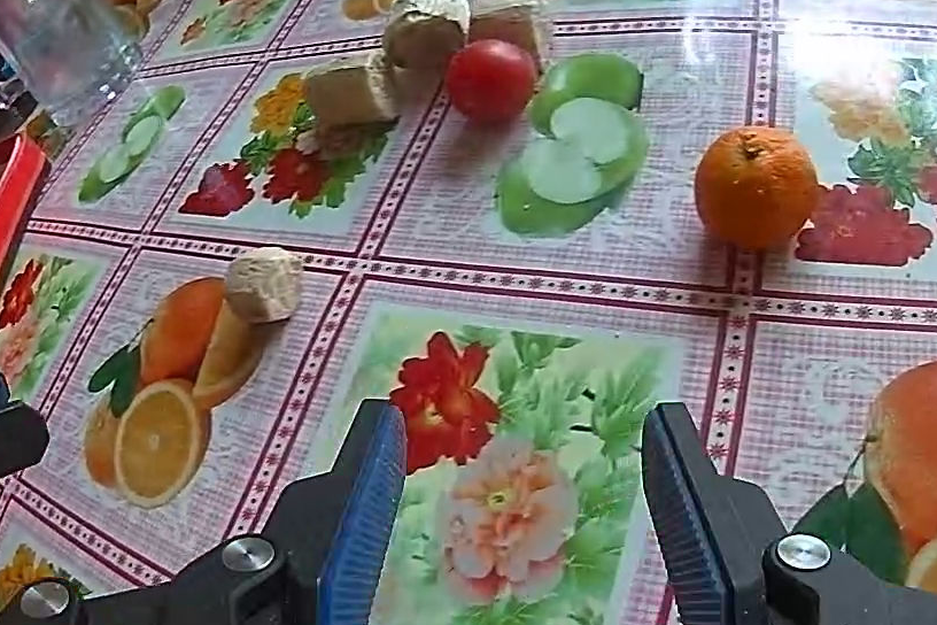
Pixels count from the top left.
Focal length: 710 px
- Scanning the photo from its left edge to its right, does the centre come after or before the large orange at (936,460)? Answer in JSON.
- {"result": "before"}
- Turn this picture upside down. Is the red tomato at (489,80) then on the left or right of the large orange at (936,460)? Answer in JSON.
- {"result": "right"}
